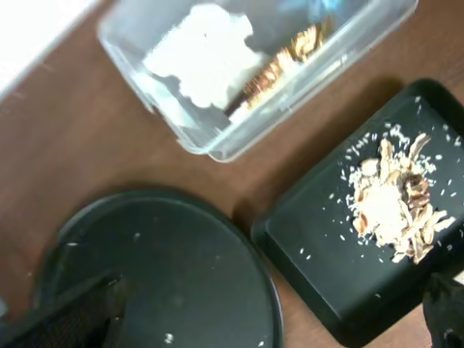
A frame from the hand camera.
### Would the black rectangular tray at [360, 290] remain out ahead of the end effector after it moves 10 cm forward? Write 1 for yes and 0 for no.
1

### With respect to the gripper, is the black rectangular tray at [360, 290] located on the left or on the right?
Pretty sure it's right.

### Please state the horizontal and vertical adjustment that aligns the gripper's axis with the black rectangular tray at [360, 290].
Move 10.5 cm right and 21.7 cm down.

